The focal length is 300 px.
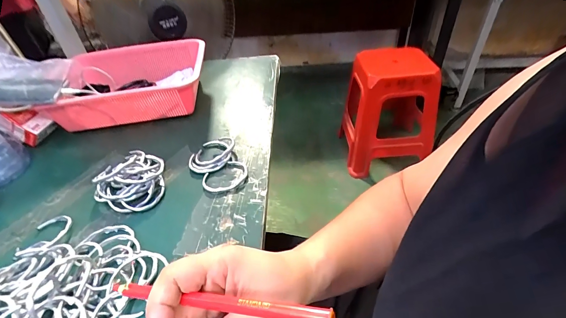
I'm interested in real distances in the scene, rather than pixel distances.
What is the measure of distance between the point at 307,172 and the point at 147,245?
3.829ft

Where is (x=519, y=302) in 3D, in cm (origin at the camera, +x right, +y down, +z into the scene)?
(11.1, 6.8, 14.2)

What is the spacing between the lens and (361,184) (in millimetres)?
1396

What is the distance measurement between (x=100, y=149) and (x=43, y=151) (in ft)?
0.37

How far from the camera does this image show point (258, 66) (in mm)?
706

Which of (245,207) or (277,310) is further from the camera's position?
(245,207)

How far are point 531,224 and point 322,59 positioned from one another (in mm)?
2368

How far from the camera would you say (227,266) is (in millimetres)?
203

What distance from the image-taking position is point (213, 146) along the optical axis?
19.51 inches

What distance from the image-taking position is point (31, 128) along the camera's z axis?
1.728 ft

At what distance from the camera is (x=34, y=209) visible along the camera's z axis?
42.8cm

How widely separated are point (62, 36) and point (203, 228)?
1.743 feet

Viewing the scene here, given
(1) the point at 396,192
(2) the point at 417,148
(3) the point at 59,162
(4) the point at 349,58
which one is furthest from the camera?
(4) the point at 349,58

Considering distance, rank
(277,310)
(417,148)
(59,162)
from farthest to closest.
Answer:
(417,148), (59,162), (277,310)

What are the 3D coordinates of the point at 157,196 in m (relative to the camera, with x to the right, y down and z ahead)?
(-0.172, 0.052, 0.415)

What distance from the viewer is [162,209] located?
0.41m

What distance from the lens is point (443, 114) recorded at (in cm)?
198.0

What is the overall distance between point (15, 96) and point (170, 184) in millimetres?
294

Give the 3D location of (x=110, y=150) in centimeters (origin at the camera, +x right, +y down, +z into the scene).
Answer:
(-29.3, -1.4, 51.3)

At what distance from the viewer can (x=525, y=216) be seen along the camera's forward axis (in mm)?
160

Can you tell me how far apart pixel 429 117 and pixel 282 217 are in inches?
32.65

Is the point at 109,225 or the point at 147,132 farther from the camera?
the point at 147,132

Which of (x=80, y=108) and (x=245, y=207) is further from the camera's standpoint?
(x=80, y=108)
